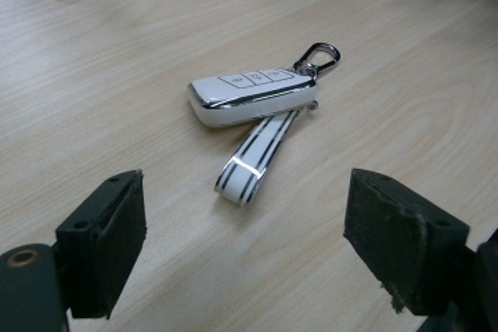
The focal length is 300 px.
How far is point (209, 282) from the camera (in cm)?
12.8
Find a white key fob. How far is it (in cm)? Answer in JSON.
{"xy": [235, 98], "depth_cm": 15.1}
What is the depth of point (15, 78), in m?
0.18
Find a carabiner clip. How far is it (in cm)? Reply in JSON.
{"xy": [309, 68], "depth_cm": 19.4}
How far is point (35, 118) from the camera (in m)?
0.17
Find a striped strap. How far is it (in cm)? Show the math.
Location: (240, 179)
Edge pixels: (242, 143), (272, 159)
Apparent span = sqrt((272 - 242)**2 + (159 - 143)**2) = 34 px
True span ~ 1.6 cm
Distance from the camera = focal length * true span / apparent span = 300 * 1.6 / 34 = 14.1 cm
